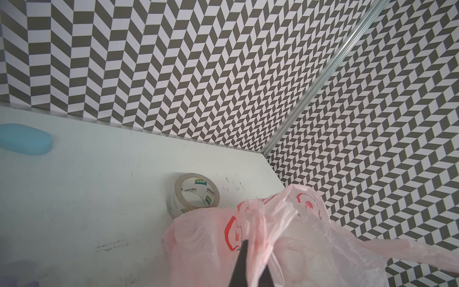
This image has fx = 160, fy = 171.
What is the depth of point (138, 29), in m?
0.330
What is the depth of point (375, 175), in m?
0.563
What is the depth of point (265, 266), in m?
0.071
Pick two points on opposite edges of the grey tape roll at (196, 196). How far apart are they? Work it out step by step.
Actual size ≈ 10.5 cm
Opposite edges: (167, 199), (215, 186)
Size in the image = sqrt((215 - 167)^2 + (199 - 186)^2) = 50 px
